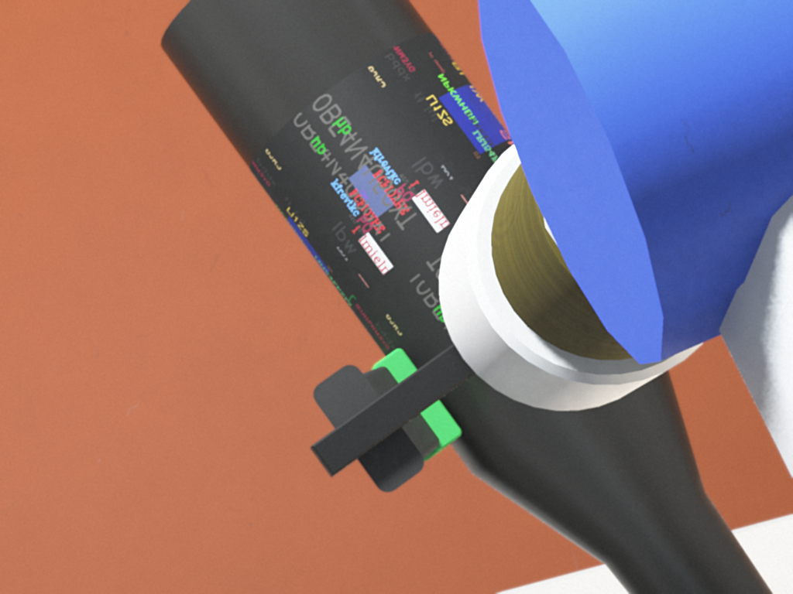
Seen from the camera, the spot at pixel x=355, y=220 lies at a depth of 0.55 metres.
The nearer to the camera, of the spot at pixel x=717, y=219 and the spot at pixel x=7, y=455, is the spot at pixel x=717, y=219.
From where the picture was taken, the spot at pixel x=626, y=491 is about 0.55 metres away.
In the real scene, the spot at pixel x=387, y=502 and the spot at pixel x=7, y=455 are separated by 0.28 metres, point to point.
